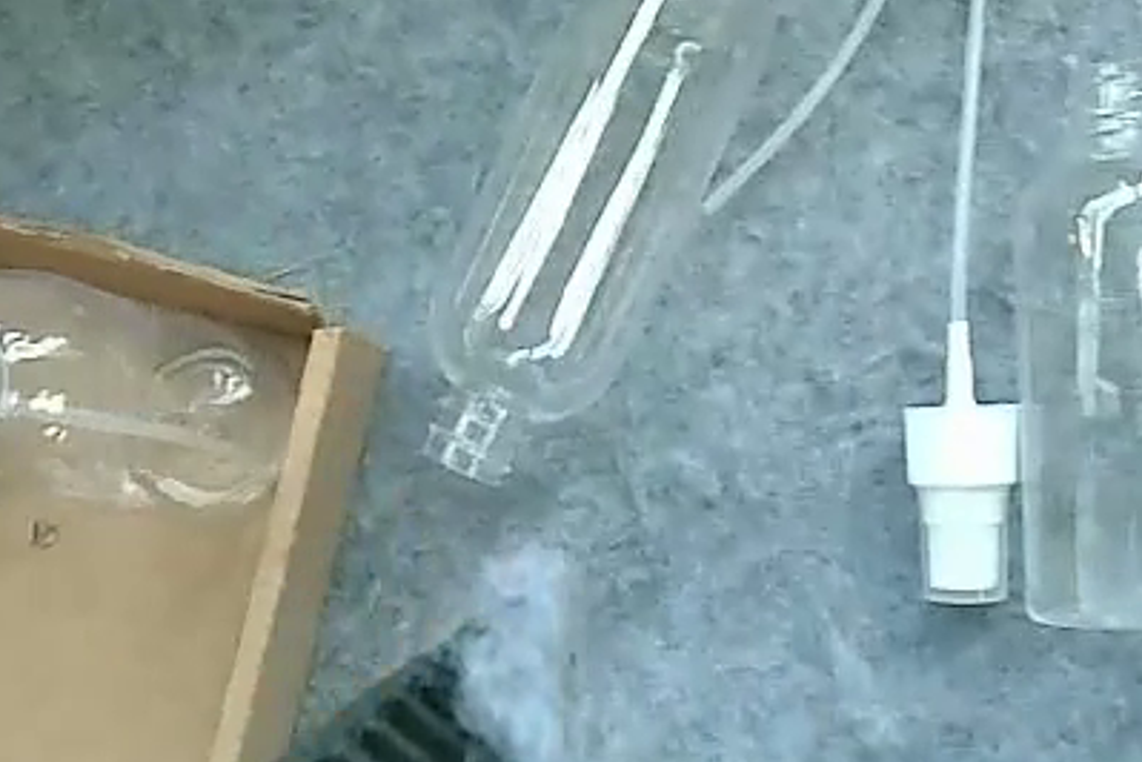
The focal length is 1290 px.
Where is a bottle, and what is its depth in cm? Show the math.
Pixel: (1129, 256)
Opposite edges: (1117, 60), (1141, 627)
Span in pixels = √((1141 - 1117)² + (627 - 60)²) = 568 px
Actual span ≈ 12.1 cm
Depth = focal length · actual span / span in pixels = 1290 · 12.1 / 568 = 27.5 cm
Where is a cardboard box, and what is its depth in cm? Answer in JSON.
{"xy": [78, 677], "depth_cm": 29.2}
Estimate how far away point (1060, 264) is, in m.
0.28
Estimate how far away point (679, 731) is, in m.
0.28
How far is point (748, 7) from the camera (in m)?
0.29
